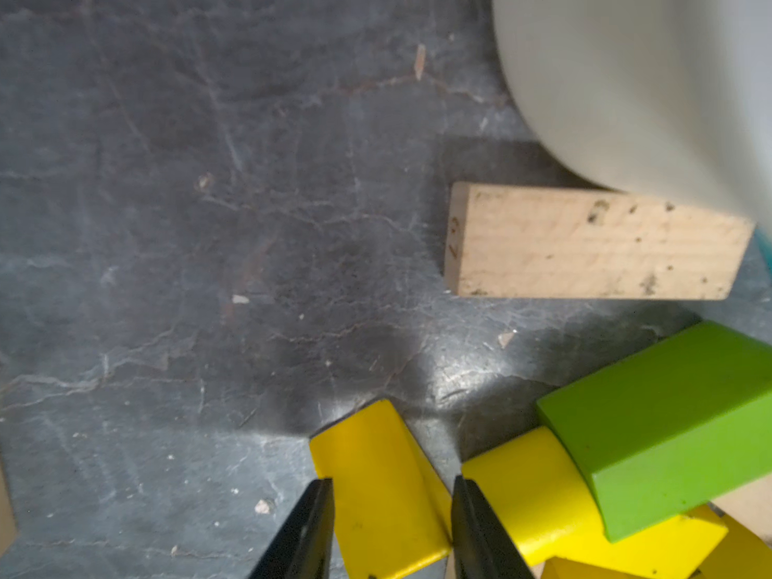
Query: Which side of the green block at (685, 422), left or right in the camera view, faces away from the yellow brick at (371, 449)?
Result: right
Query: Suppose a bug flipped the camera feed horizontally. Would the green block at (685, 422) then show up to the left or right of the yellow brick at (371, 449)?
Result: left
